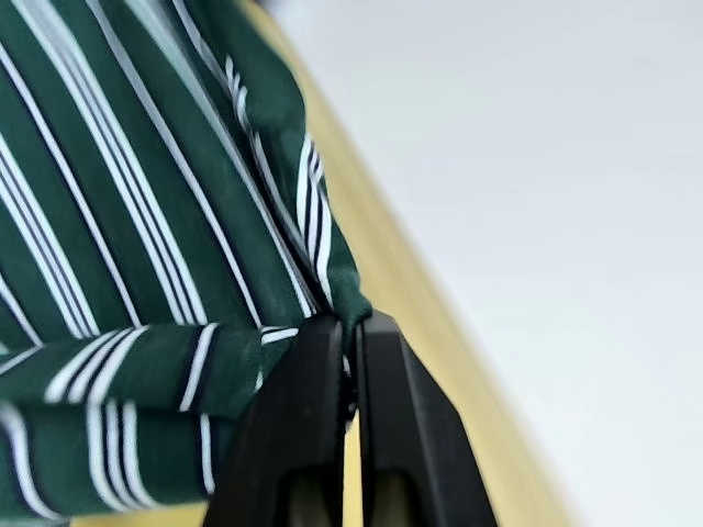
- the surface at x=334, y=286 depth from viewpoint: 3.8 inches
- depth margin the surface at x=393, y=228 over the surface at x=404, y=471: 20.8 inches
- spatial distance the surface at x=415, y=407 to the surface at x=572, y=301: 19.6 inches
- the surface at x=572, y=301/the surface at x=34, y=255 closer to camera: the surface at x=34, y=255
- camera-to-surface at x=415, y=407 distance: 2.4 inches
- camera range to the surface at x=283, y=382: 2.6 inches
